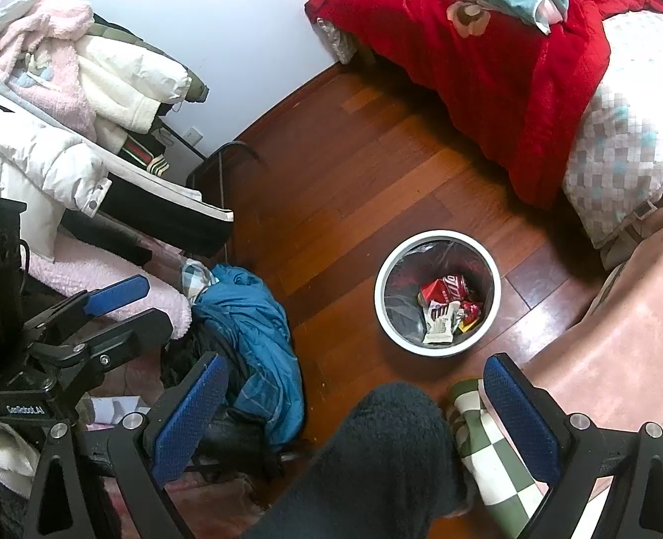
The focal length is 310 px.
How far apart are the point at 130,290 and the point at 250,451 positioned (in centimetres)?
58.5

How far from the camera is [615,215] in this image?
38.8 cm

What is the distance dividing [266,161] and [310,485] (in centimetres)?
134.0

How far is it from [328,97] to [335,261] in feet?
2.979

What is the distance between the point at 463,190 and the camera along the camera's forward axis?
86.8cm

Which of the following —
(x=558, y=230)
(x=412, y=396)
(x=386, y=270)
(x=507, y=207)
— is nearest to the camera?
(x=412, y=396)

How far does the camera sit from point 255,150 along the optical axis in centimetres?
145.6

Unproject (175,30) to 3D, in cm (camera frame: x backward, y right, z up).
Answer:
(-93.9, -73.4, 106.1)

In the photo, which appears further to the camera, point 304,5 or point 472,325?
point 304,5

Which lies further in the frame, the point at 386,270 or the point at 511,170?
the point at 511,170

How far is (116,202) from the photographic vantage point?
2.008 feet

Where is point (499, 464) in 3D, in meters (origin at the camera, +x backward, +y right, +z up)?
(-0.265, 0.188, -0.227)

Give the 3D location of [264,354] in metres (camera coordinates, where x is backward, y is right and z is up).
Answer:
(-0.796, -0.182, -0.226)

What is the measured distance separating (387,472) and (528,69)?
0.711m

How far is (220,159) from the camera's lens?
4.351 feet

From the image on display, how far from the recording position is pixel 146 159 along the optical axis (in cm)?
82.8

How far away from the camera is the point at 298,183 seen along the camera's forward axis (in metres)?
1.210

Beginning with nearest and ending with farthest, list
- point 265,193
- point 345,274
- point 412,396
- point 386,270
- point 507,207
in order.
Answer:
point 412,396 < point 386,270 < point 507,207 < point 345,274 < point 265,193

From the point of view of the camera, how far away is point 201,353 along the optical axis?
690mm

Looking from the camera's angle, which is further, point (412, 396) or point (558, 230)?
point (558, 230)

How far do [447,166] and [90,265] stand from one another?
103.4 cm

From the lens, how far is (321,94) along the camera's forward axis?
140.4 cm

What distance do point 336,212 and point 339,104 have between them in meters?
0.623
